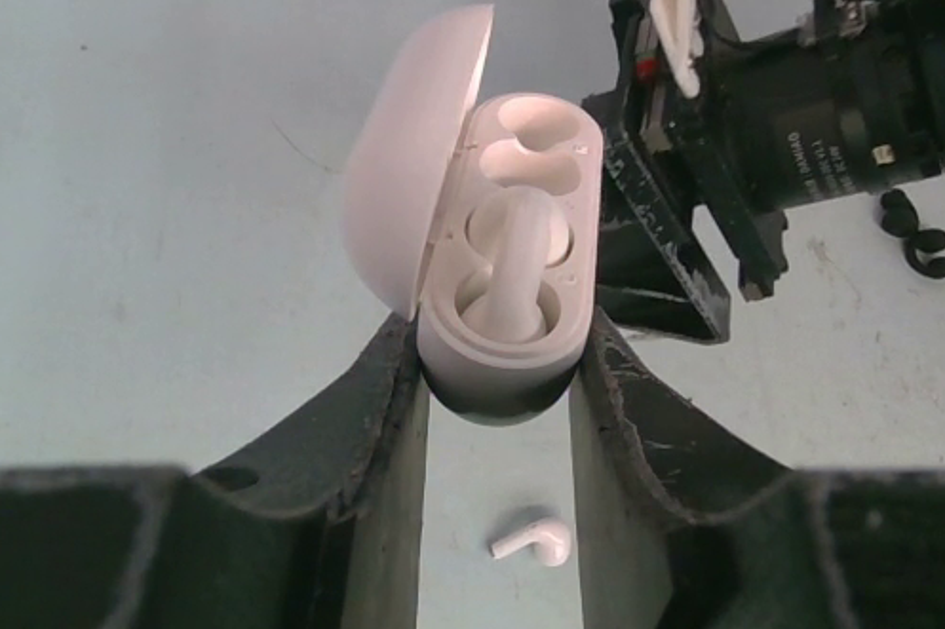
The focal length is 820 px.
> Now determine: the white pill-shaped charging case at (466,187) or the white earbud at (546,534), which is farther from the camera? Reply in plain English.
The farther one is the white earbud.
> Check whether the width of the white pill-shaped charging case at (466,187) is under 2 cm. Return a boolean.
false
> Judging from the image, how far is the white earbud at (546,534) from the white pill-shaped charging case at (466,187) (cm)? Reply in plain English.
Estimated: 23 cm.
